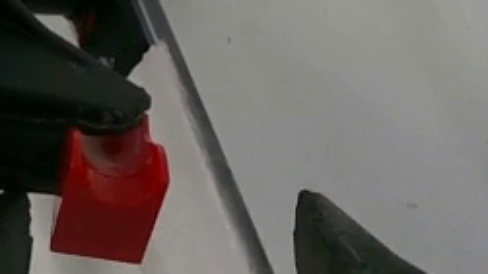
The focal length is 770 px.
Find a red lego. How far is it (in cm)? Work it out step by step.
Pixel: (115, 177)
Endpoints: (101, 258), (122, 135)
Size in pixels = √((122 - 101)² + (258 - 135)²) = 125 px
Physical size ≈ 2.2 cm
Distance = focal length × physical size / size in pixels = 770 × 2.2 / 125 = 13.6 cm
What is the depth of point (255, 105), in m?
0.44
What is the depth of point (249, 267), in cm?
44.1
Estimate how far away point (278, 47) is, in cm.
41.9
